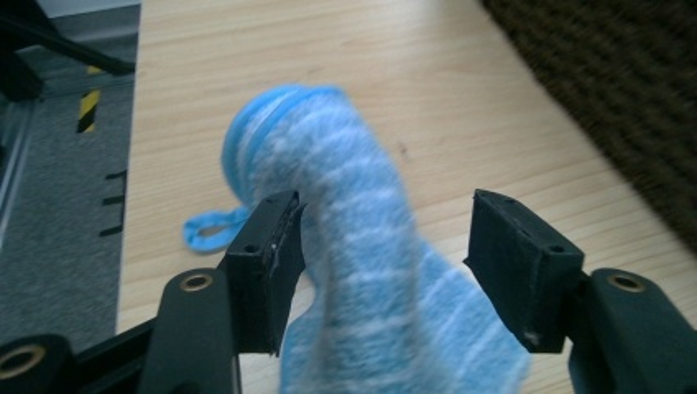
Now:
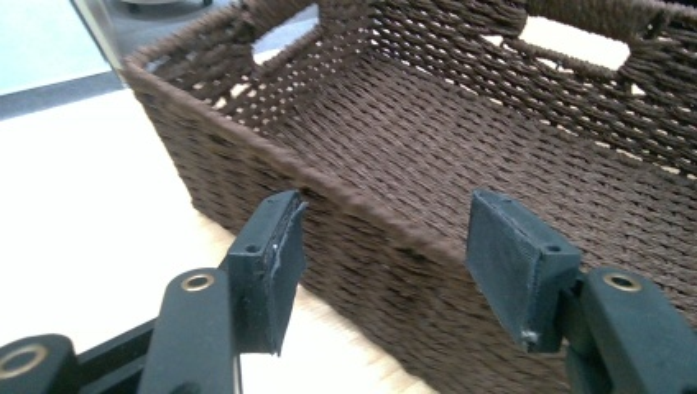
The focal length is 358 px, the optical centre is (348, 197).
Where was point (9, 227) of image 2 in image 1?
[231, 29]
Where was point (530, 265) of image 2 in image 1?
on the gripper
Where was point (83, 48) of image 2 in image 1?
out of view
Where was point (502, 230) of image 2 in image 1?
on the gripper
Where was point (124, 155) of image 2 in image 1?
out of view
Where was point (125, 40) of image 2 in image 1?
out of view
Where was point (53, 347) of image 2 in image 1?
on the gripper
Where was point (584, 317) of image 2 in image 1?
on the gripper
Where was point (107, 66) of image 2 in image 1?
out of view
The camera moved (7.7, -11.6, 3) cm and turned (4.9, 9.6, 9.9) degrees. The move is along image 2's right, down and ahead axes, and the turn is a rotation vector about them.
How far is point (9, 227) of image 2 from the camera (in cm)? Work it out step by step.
In image 1: (231, 29)
Lens distortion: small
With the camera's turn undone = (231, 29) rotated by (-4.9, -9.6, -9.9) degrees = (139, 82)
Disparity in y = 82 - 227 = -145 px
Pixels from centre = 82 - 197 = -115 px
Depth = (focal length * move down - pixels from centre * move ahead) / disparity = (358 * (-11.6) - (-115) * 3) / (-145) = (-4152.8 - (-345)) / (-145) = -3807.8 / (-145) = 26.3 cm
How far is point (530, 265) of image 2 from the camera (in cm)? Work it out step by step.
In image 1: it moves with the camera, so can't triangulate
Depth by eye ≈ 7.2 cm
